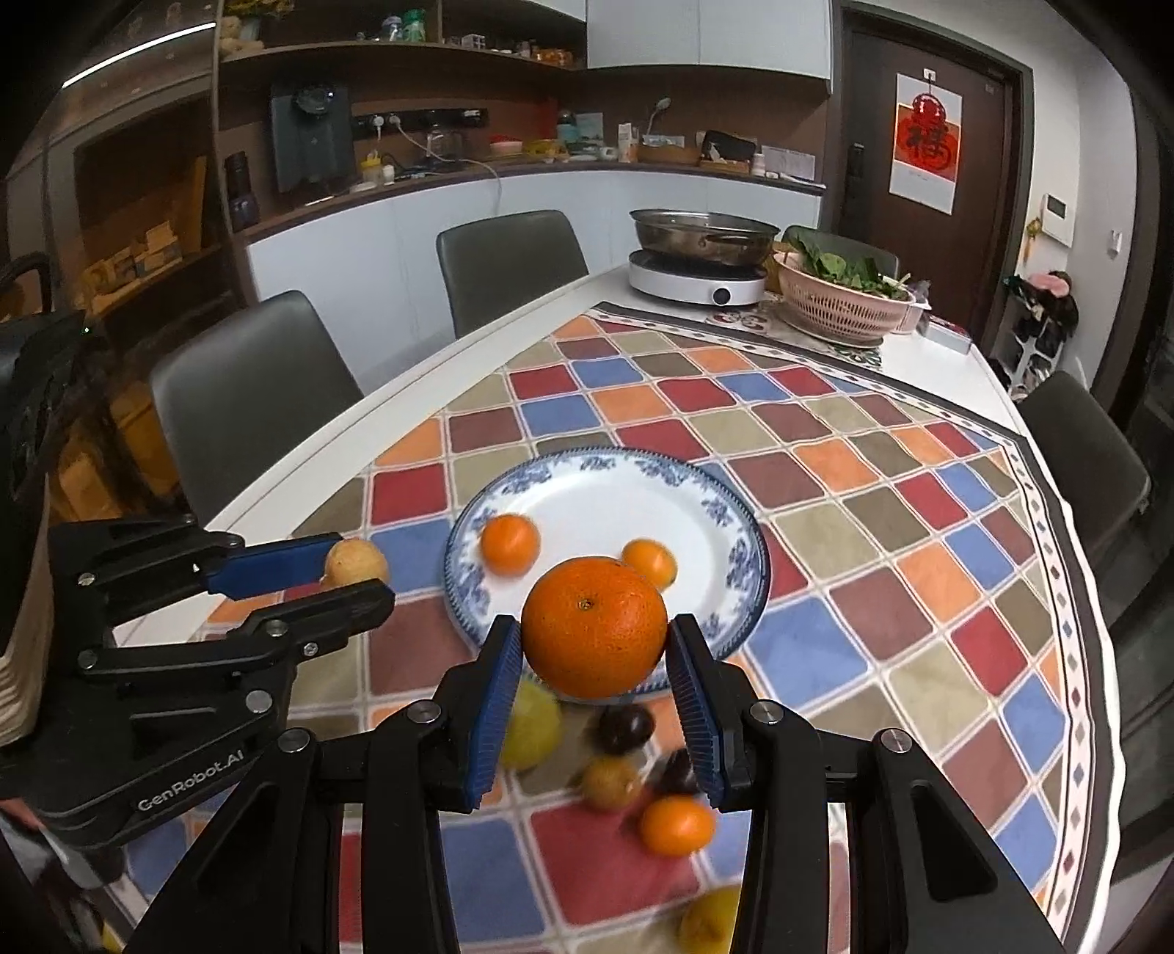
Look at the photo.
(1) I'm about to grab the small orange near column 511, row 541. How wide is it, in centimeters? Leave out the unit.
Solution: 3.9
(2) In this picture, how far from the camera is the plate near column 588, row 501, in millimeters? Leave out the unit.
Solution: 345
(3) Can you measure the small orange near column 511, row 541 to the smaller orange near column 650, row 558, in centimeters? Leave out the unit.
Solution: 8.6
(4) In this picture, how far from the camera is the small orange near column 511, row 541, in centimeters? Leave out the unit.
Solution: 27.9
